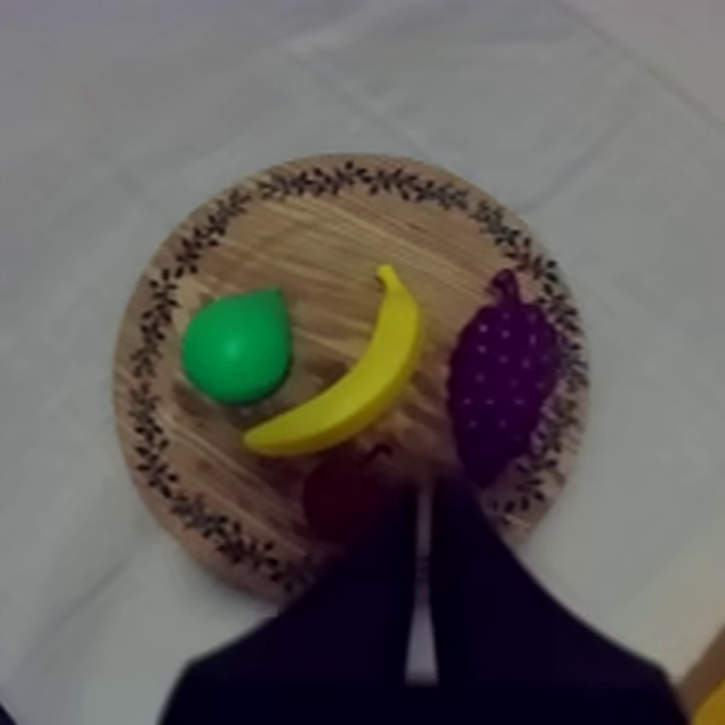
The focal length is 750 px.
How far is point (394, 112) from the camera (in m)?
0.54
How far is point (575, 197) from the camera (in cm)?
53.1
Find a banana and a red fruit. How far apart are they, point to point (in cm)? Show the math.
Banana: at (376, 386), depth ~ 43.8 cm
Red fruit: at (349, 492), depth ~ 41.6 cm
Gap across the image ~ 6.1 cm
Depth gap = 43.8 - 41.6 = 2.2 cm
Straight-line distance = sqrt(gap across the image**2 + depth gap**2) = sqrt(6.1**2 + 2.2**2) = 6.5 cm
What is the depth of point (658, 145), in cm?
55.4
